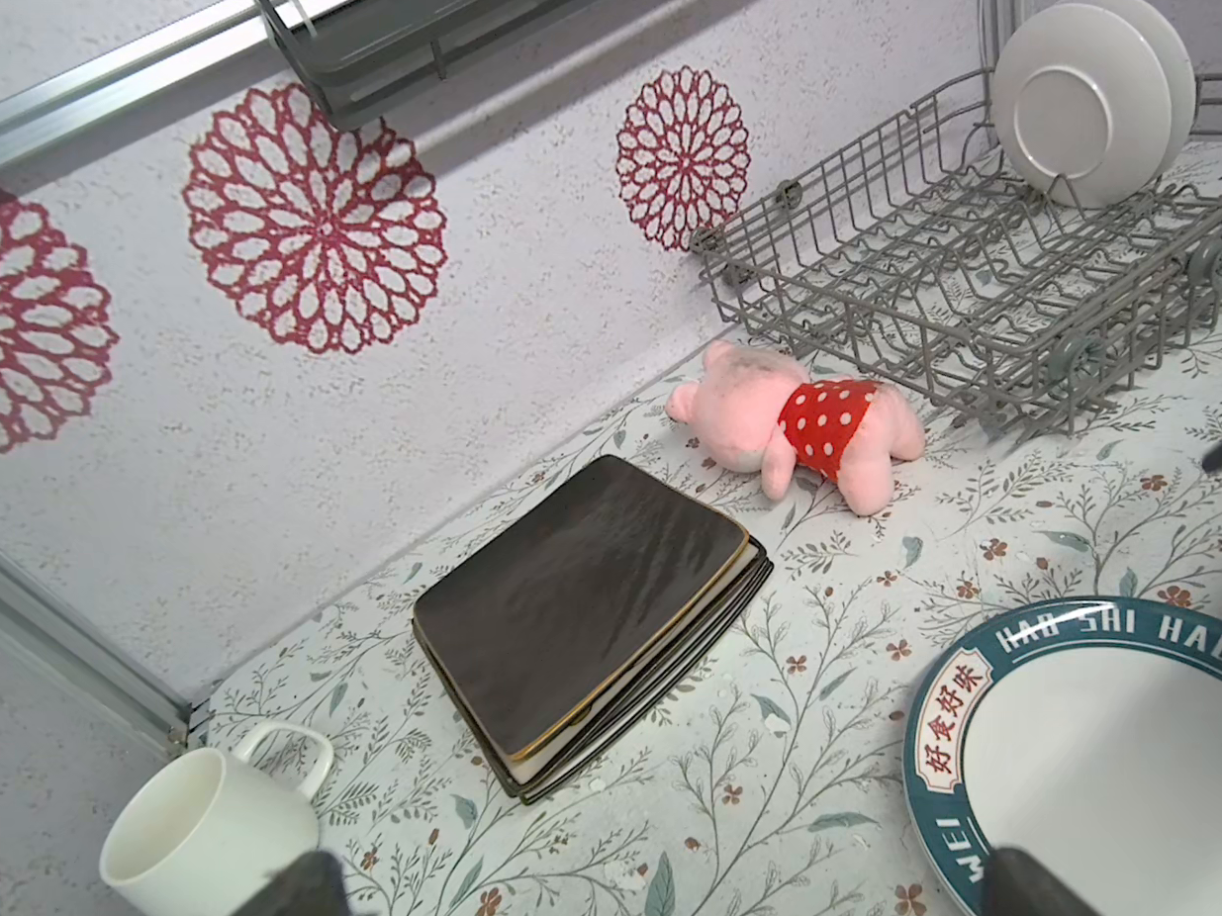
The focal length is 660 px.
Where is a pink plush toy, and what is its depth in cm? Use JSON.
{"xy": [770, 420], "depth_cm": 51.8}
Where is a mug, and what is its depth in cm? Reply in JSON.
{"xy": [209, 832], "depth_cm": 38.9}
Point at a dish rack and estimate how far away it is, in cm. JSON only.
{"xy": [908, 263], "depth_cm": 72.6}
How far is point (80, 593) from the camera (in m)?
0.606
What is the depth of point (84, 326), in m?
0.538
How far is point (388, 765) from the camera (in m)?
0.491
